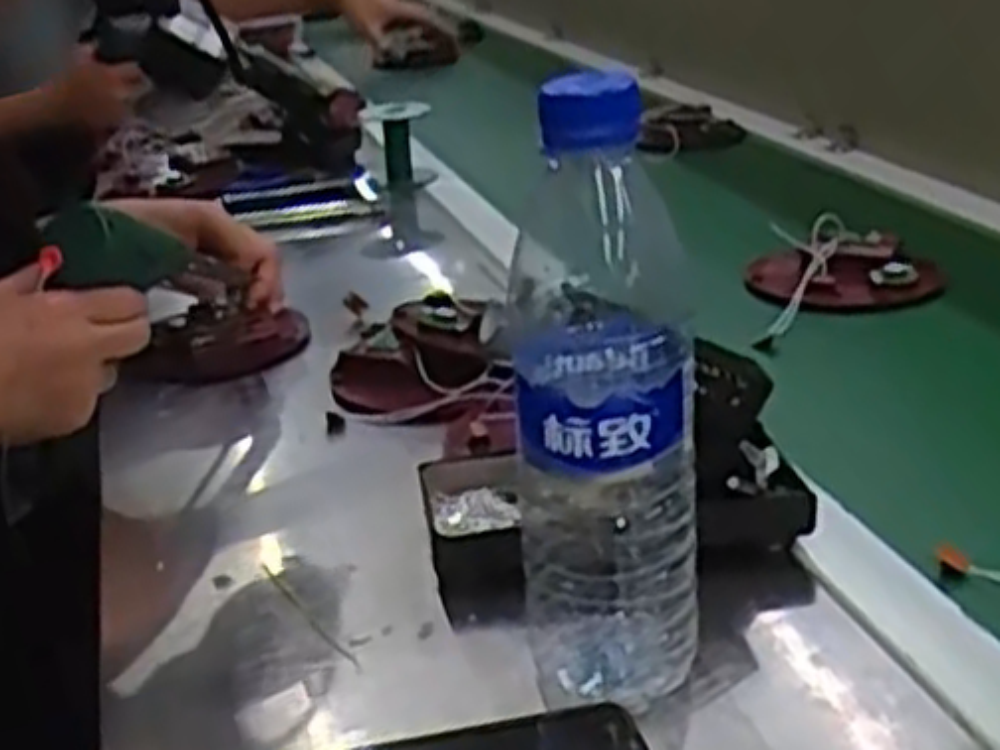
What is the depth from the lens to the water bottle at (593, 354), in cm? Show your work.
Edge pixels: (597, 72), (605, 700)
Real size across the line of sight: about 22.0 cm
Apparent size = sqrt((605 - 597)^2 + (700 - 72)^2) = 628 px
Focal length: about 1330 px
Distance = focal length * real size / apparent size = 1330 * 22.0 / 628 = 46.6 cm
